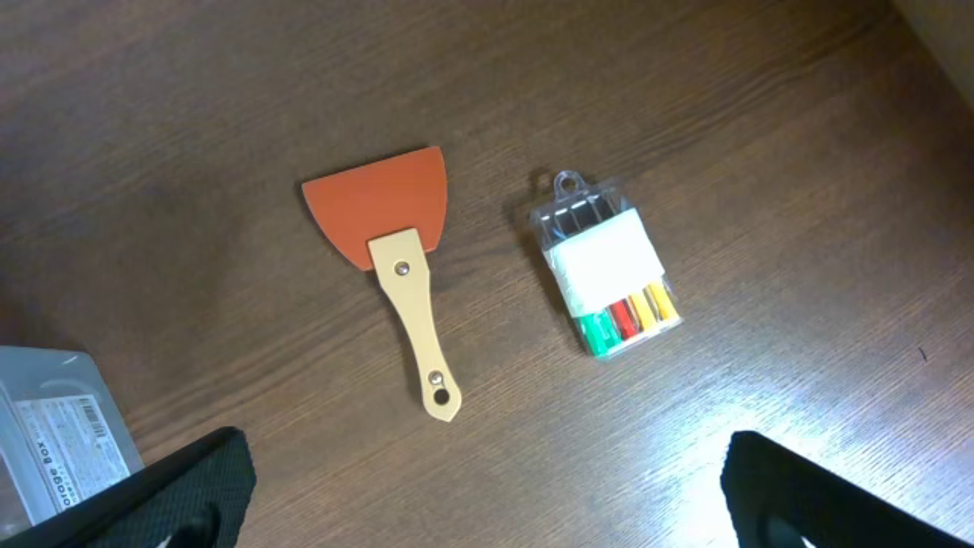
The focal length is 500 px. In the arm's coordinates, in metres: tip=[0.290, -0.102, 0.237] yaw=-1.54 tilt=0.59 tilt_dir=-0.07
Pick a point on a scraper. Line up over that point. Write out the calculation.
Scraper: pixel (376, 204)
Spot straight below the gripper: (460, 381)
Gap right in the image ≈ -0.060 m
Gap up in the image ≈ 0.120 m
Image right, in the arm's axes = (cos(yaw), sin(yaw)) = (cos(-1.54), sin(-1.54)) = (0.031, -1.000)
Image up, in the arm's axes = (-sin(yaw), cos(yaw)) = (1.000, 0.031)
Move = gap right * image right + gap up * image up = -0.060 * (0.031, -1.000) + 0.120 * (1.000, 0.031) = (0.118, 0.064) m
Target = tip + move = (0.290, -0.102) + (0.118, 0.064) = (0.408, -0.038) m
Length of the move = sqrt(0.118^2 + 0.064^2) = 0.134 m
Lined up before the move (within 0.02 m)? 0.134 >= 0.02, so no
